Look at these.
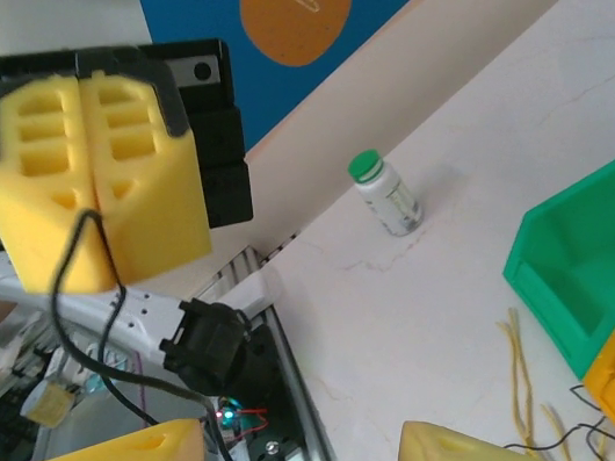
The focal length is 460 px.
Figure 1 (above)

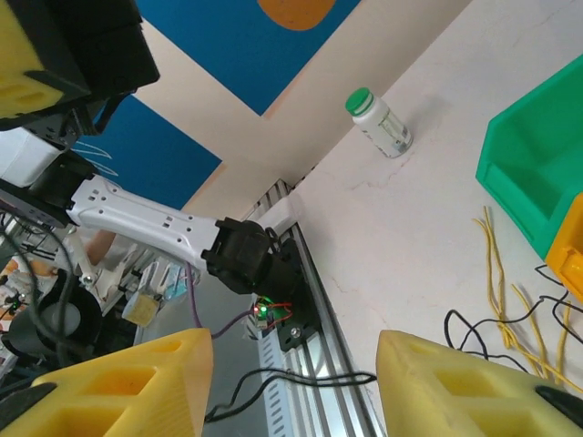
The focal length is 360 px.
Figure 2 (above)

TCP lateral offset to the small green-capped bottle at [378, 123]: 4.6 in to the right
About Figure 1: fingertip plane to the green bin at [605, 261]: 11.0 in
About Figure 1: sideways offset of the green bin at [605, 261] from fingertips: 10.1 in to the right
